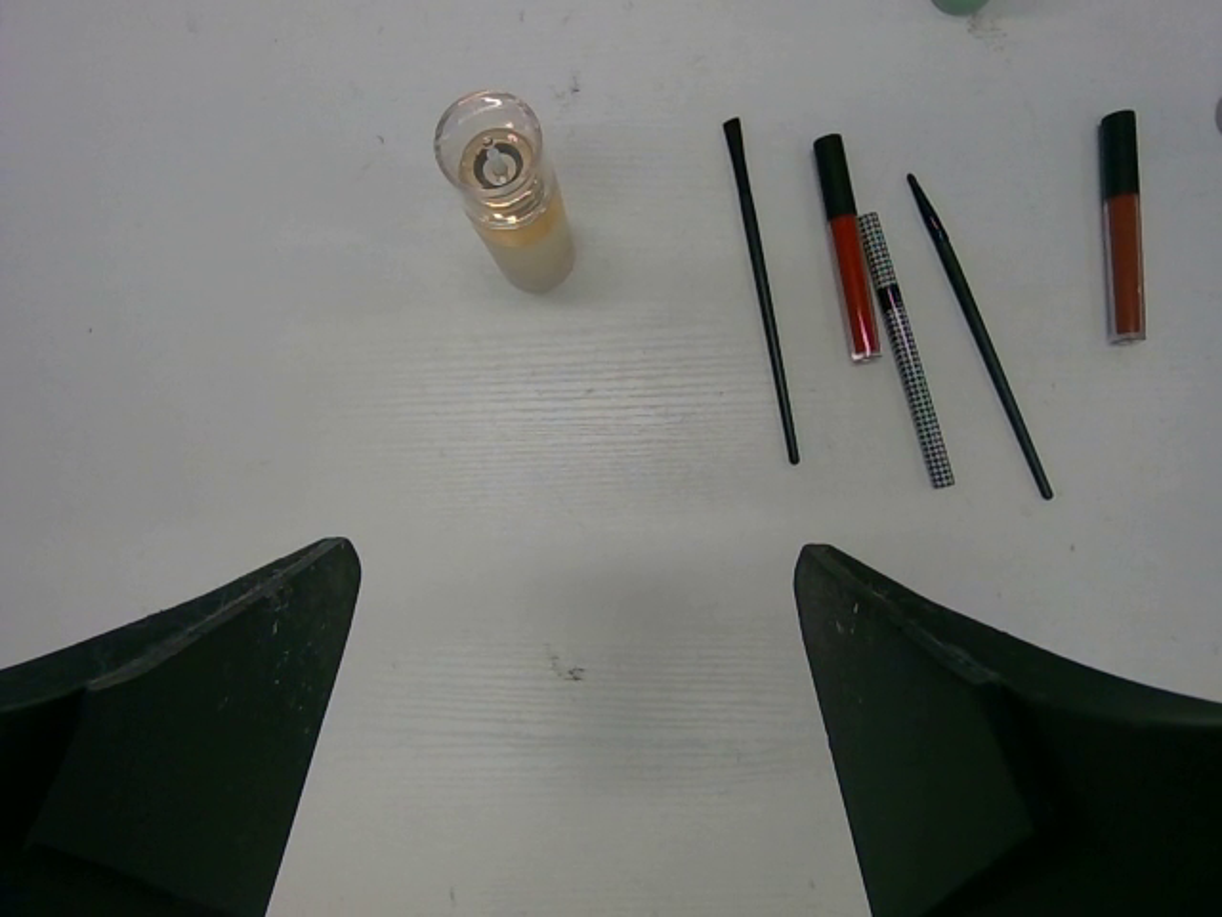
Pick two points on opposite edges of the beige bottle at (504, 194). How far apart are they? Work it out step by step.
Real size: about 3.2 cm
Edges: (468, 215), (549, 169)
Apparent size = sqrt((549 - 468)^2 + (215 - 169)^2) = 93 px
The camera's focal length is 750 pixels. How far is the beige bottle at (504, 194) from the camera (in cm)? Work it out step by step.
Depth = focal length * real size / apparent size = 750 * 3.2 / 93 = 25.8 cm
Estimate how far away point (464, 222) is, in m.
0.351
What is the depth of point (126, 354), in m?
0.355
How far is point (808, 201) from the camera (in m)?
0.344
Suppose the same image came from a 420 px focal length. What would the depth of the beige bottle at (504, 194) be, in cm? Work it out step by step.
Depth = focal length * real size / apparent size = 420 * 3.2 / 93 = 14.5 cm
